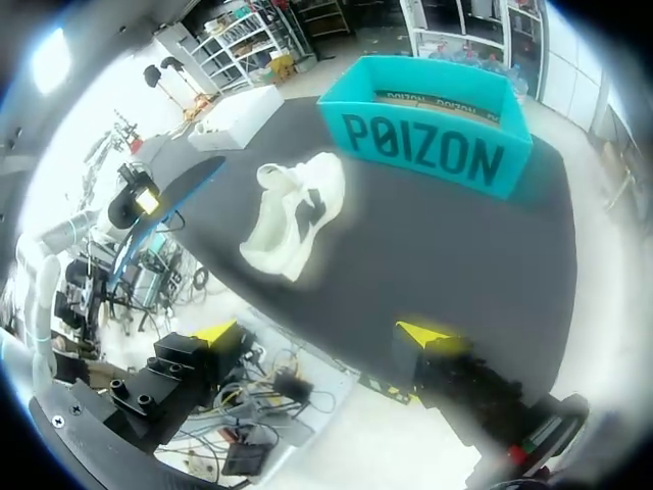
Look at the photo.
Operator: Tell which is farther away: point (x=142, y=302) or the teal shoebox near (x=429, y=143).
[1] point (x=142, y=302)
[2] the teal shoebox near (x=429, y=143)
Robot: 1
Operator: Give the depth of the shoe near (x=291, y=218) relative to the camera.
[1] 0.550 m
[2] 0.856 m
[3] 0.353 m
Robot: 3
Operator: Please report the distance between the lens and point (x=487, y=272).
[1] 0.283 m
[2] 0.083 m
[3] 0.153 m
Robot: 1
